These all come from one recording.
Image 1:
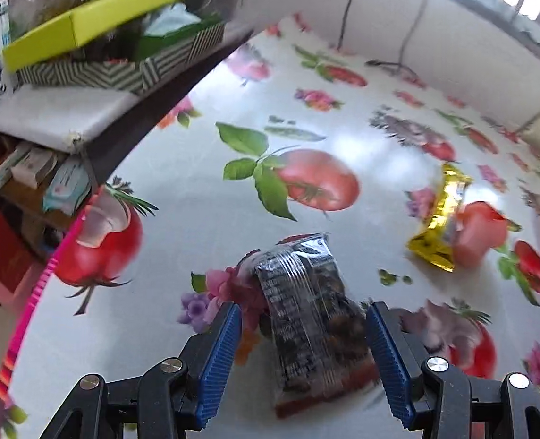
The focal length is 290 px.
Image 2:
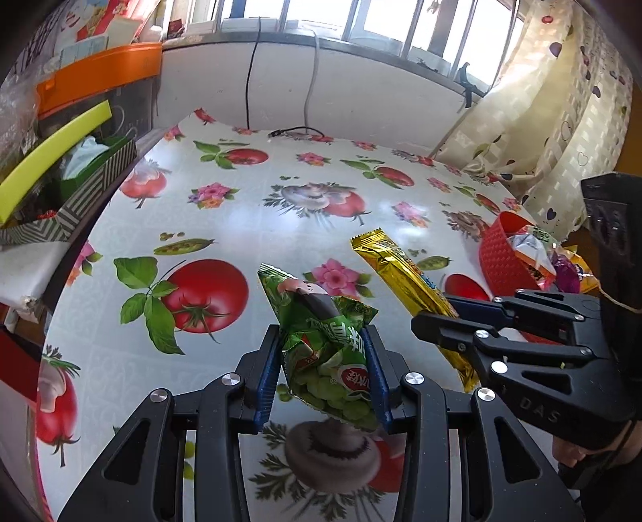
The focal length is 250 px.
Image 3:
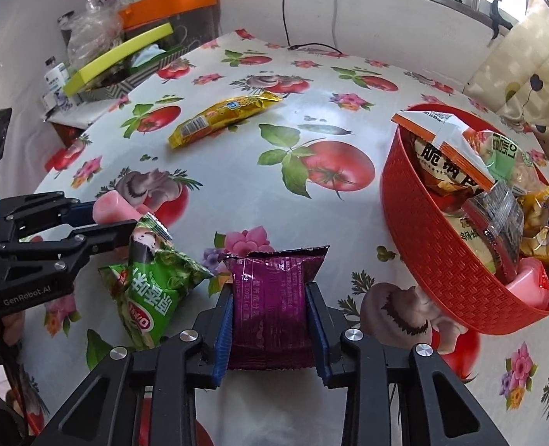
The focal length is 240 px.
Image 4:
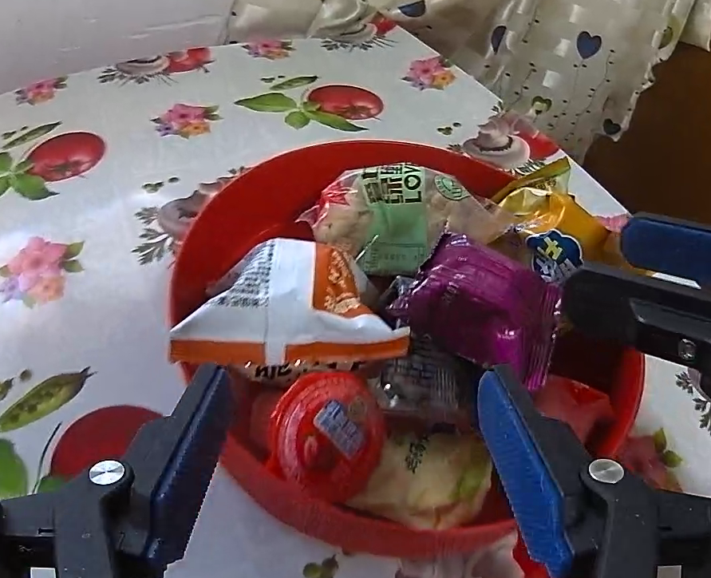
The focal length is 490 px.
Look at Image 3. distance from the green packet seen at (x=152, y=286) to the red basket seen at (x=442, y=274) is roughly 16.2 cm
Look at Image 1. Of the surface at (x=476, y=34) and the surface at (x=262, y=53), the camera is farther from the surface at (x=476, y=34).
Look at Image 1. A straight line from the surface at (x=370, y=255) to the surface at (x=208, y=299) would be 10.5 cm long.
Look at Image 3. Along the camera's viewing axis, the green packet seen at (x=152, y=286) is 11.1 cm out.
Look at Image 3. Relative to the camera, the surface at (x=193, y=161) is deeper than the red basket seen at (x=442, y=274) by 10.4 cm.
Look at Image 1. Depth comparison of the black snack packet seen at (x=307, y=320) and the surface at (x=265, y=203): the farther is the surface at (x=265, y=203).
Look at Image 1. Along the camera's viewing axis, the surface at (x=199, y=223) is 17.5 cm out.
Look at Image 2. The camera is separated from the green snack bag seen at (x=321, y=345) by 9.6 cm.
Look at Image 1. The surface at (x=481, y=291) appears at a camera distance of 17.6 cm.
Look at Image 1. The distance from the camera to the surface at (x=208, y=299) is 14.7 cm.
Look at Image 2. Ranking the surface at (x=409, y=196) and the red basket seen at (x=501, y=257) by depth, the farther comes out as the surface at (x=409, y=196).
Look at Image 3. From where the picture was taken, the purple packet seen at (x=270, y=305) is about 10.6 cm away.
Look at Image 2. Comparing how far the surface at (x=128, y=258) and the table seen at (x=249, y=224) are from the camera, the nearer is the surface at (x=128, y=258).
